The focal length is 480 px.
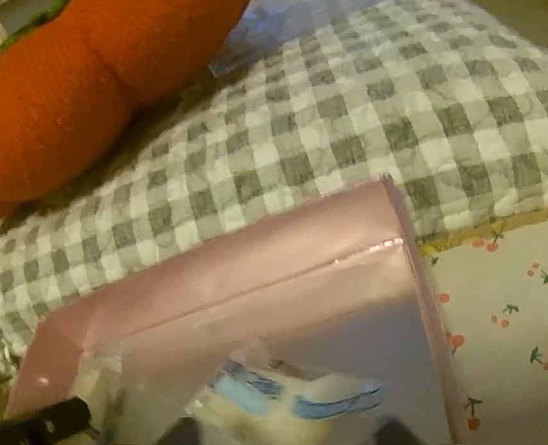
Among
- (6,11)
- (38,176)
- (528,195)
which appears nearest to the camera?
(528,195)

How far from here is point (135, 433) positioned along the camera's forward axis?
0.813 feet

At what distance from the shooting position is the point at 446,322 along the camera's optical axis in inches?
8.45

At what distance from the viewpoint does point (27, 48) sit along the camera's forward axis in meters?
0.322

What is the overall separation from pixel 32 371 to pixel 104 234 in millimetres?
106

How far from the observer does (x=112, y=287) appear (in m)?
0.294

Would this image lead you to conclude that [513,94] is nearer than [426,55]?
Yes

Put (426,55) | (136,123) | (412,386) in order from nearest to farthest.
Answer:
(412,386) → (426,55) → (136,123)

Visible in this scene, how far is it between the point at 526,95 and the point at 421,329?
0.148 m

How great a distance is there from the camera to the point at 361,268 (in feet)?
0.864

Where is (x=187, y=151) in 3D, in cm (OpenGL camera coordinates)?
(-5.9, 5.0, -32.1)

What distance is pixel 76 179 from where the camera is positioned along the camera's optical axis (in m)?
0.382

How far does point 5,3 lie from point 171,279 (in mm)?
1432

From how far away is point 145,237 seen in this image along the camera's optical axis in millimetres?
304

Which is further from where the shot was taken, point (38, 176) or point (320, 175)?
point (38, 176)

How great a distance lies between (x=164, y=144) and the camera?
1.134 ft

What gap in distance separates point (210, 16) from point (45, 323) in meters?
0.250

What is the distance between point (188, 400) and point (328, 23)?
0.339m

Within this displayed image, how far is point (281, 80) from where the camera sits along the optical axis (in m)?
0.332

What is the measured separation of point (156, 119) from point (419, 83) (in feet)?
0.707

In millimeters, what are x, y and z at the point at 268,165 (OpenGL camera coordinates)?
(-3, 34, -282)

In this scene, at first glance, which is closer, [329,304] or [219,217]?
[329,304]

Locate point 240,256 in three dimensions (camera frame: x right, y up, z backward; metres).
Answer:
(-0.019, -0.020, -0.279)
